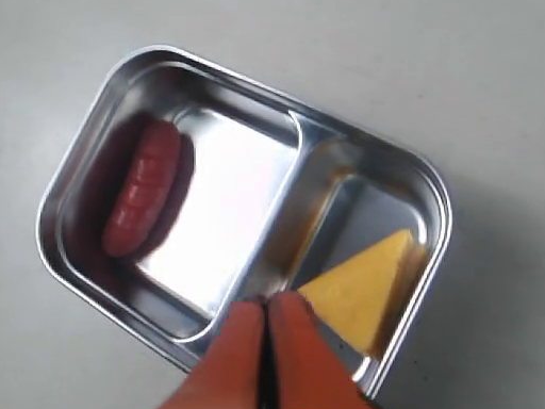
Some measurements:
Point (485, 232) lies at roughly 293 mm from the camera.
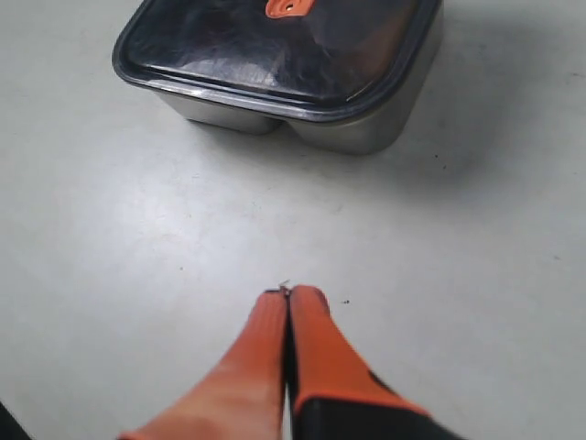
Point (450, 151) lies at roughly 274 mm from the camera.
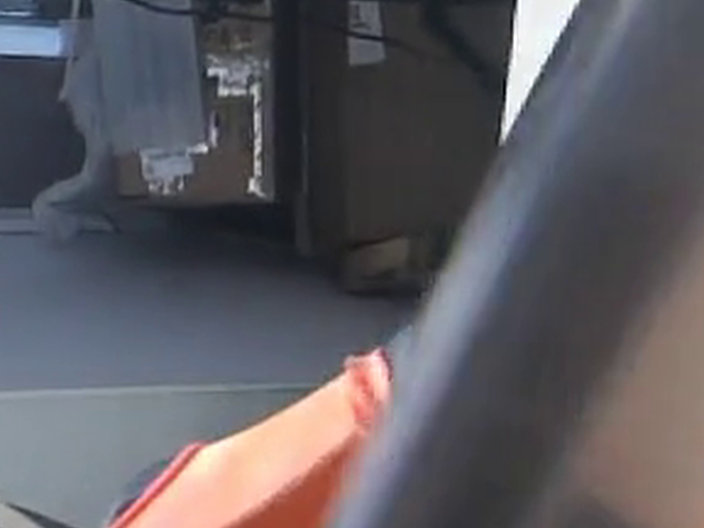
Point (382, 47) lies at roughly 1785 mm from the camera.
